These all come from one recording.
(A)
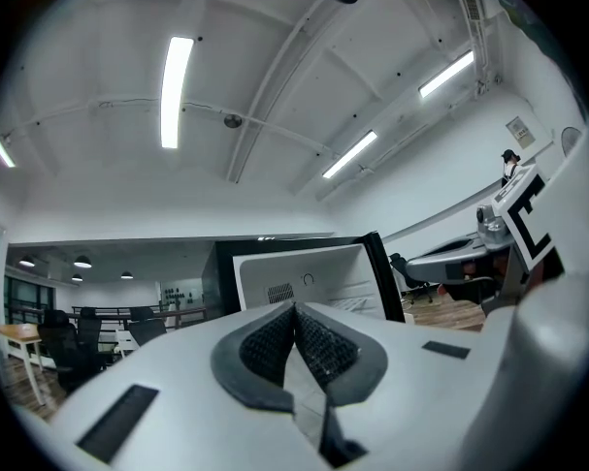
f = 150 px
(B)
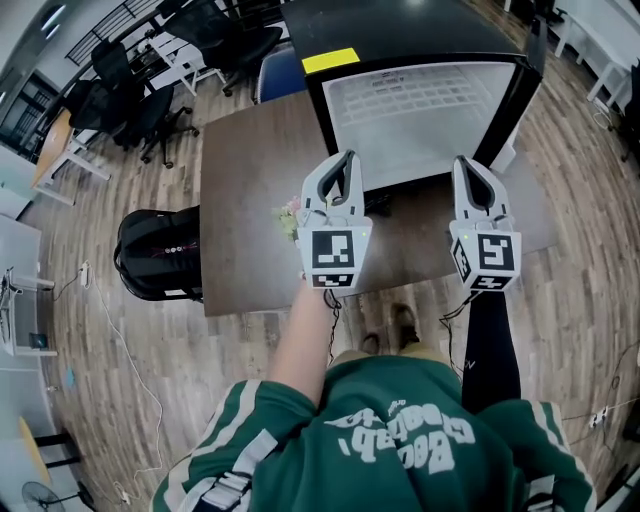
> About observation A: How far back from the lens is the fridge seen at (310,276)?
about 51 centimetres
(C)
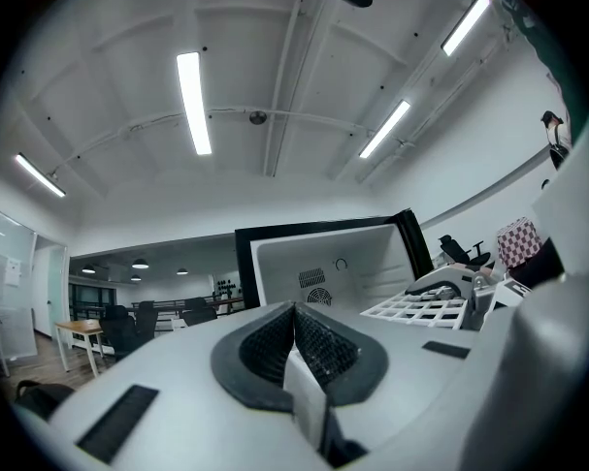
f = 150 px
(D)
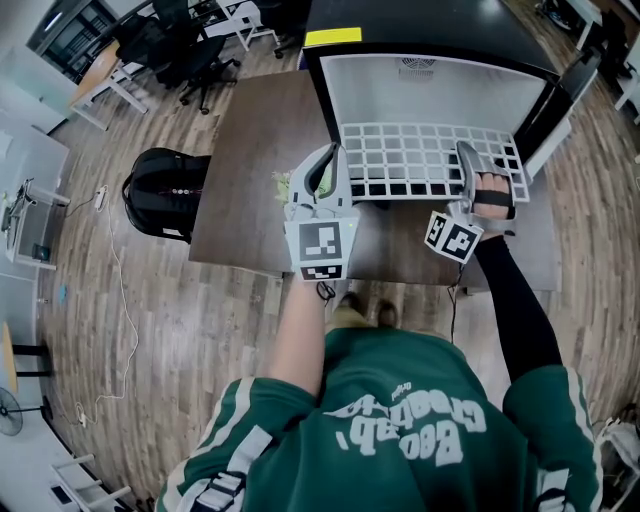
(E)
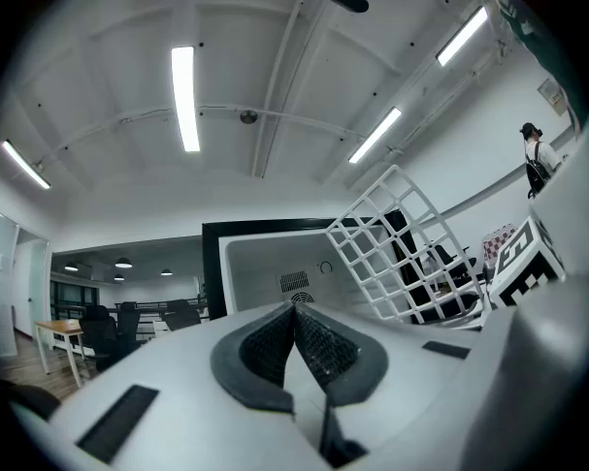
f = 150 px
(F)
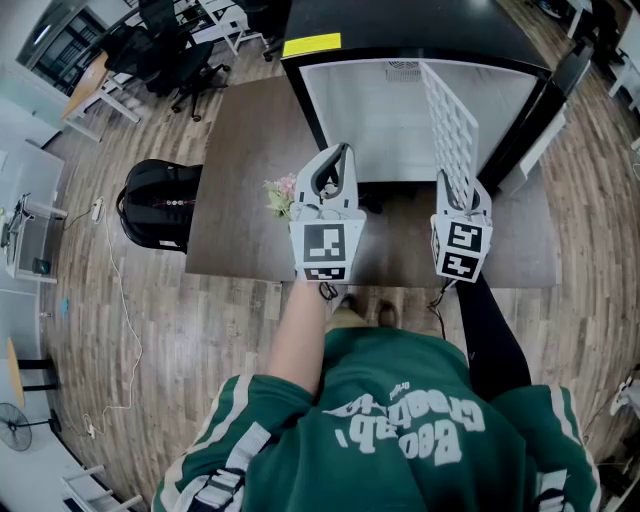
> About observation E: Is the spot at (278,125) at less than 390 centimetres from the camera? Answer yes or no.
yes
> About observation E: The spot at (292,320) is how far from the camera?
about 10 centimetres
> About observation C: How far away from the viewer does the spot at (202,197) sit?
about 248 centimetres
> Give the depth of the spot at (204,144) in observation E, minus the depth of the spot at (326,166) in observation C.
-116 centimetres
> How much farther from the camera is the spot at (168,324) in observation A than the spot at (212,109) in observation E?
90 centimetres
